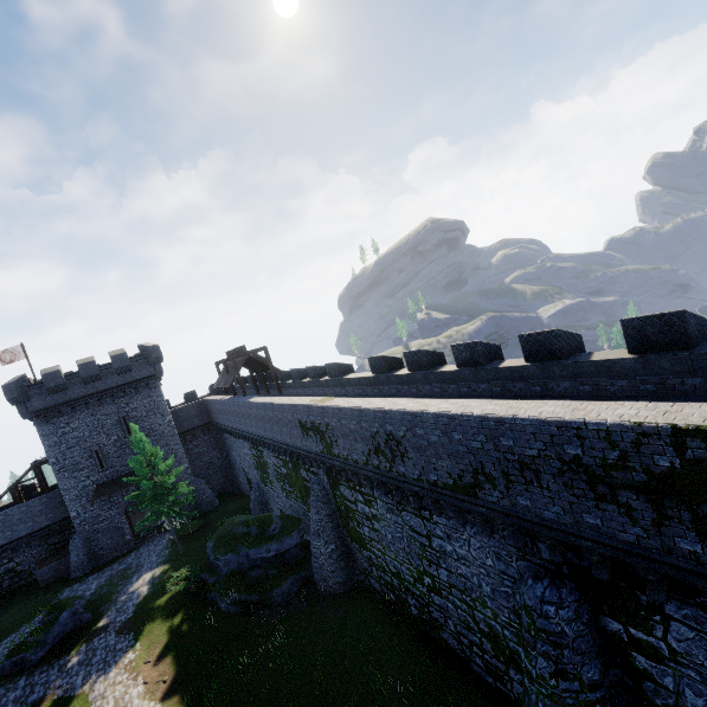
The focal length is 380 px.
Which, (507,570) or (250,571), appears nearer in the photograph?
(507,570)

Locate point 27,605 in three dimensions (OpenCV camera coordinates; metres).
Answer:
(-24.99, 19.44, 28.29)

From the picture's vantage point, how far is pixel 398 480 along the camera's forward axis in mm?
13204

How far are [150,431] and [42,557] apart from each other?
14.0 meters

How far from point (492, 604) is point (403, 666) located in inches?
222

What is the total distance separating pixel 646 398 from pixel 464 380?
588 cm

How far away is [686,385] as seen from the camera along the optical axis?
9.12 metres

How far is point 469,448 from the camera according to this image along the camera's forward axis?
9851 millimetres

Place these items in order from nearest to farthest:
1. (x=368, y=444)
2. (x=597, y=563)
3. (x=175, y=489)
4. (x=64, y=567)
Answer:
(x=597, y=563)
(x=368, y=444)
(x=175, y=489)
(x=64, y=567)

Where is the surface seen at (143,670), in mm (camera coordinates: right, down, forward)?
(-10382, 15762, 18330)

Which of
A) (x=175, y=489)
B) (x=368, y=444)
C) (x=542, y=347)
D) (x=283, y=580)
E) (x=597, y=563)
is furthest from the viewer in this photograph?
(x=175, y=489)

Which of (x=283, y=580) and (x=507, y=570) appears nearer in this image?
(x=507, y=570)

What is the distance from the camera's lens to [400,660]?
14854 mm

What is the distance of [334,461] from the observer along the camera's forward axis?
17.4 m

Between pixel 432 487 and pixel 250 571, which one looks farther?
pixel 250 571

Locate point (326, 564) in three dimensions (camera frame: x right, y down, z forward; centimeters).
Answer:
(-146, 1119, 1983)

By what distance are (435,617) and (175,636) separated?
14.7 m

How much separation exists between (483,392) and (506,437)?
5540 millimetres

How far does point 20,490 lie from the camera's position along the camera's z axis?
35.5m

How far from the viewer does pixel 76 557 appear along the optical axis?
31116mm

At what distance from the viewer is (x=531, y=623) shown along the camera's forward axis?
30.7 ft

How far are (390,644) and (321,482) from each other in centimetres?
772

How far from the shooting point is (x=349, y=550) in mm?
19987
